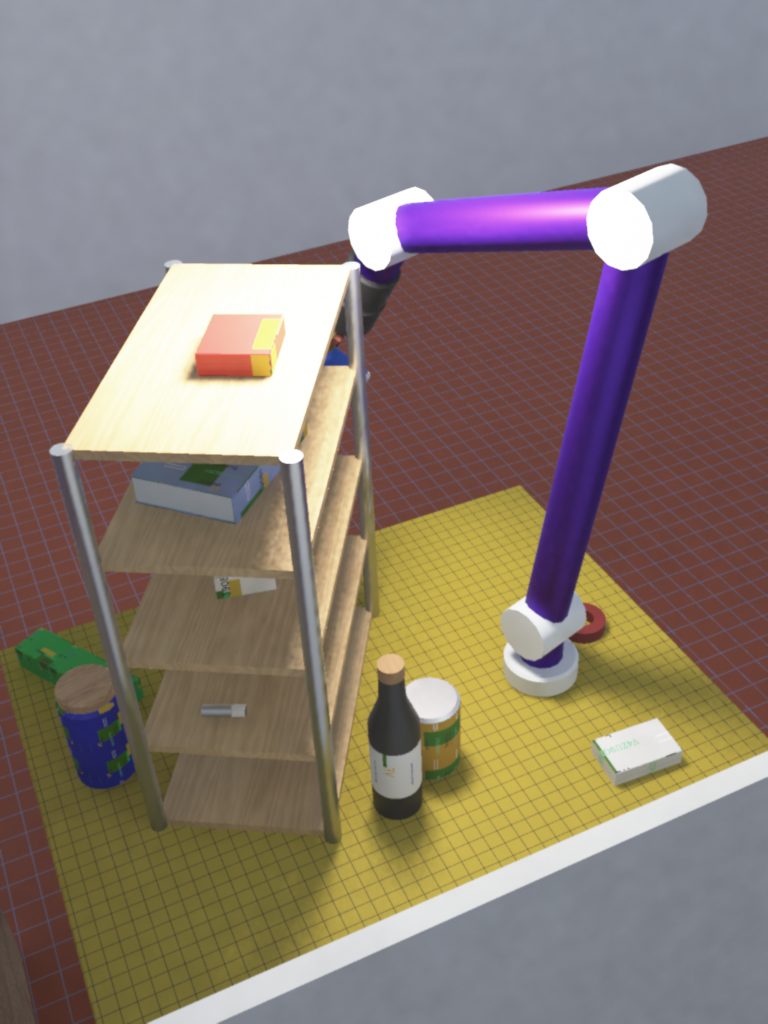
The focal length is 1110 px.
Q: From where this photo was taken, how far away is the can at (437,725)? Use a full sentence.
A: The can at (437,725) is at a depth of 130 cm.
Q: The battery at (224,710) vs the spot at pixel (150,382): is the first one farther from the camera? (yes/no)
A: yes
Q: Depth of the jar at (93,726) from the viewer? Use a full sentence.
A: The jar at (93,726) sits 130 cm from the camera.
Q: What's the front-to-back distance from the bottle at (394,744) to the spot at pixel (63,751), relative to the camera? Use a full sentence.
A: From the camera, the spot at pixel (63,751) is more distant than the bottle at (394,744) by 19 cm.
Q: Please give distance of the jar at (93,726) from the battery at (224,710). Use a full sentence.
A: Taking depth into account, the jar at (93,726) and the battery at (224,710) are 17 cm apart.
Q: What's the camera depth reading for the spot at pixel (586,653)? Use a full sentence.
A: In camera coordinates, the spot at pixel (586,653) has a depth of 153 cm.
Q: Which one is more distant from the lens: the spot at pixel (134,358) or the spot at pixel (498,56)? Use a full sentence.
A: Between the spot at pixel (134,358) and the spot at pixel (498,56), the one lying at greater depth is the spot at pixel (498,56).
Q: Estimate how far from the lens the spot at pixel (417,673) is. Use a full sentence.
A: The spot at pixel (417,673) appears at a camera distance of 151 cm.
